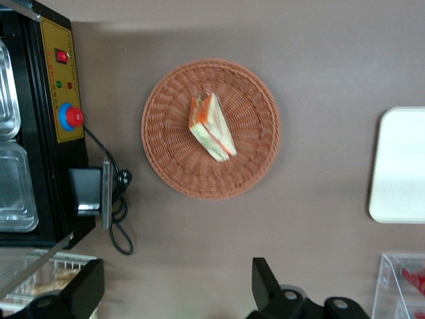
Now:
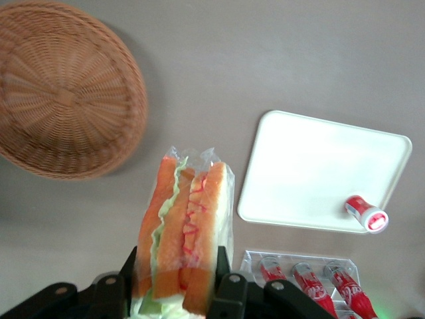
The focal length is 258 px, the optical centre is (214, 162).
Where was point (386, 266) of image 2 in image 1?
out of view
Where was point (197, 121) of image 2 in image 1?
[319, 132]
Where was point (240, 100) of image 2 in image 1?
[356, 106]
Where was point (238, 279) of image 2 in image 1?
on the gripper
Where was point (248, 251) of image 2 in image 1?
[385, 255]
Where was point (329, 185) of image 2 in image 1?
out of view
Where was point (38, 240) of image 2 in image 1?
[189, 259]
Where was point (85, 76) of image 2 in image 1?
[224, 110]
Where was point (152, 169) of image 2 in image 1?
[282, 182]
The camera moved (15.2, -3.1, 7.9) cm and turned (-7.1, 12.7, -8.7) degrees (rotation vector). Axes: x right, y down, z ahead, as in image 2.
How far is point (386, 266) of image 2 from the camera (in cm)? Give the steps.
In image 1: out of view, so can't triangulate
Estimated depth ≈ 73.0 cm
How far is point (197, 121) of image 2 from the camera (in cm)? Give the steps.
In image 1: (319, 132)
Lens distortion: small
With the camera's turn undone = (319, 132) rotated by (7.1, -12.7, 8.7) degrees = (264, 113)
Shift in x = 264 - 197 = 67 px
Pixels from centre = 264 - 214 = 50 px
Depth = (focal length * move right - pixels from centre * move ahead) / shift = (258 * 15.2 - 50 * 7.9) / 67 = (3921.6 - 395) / 67 = 3526.6 / 67 = 52.6 cm
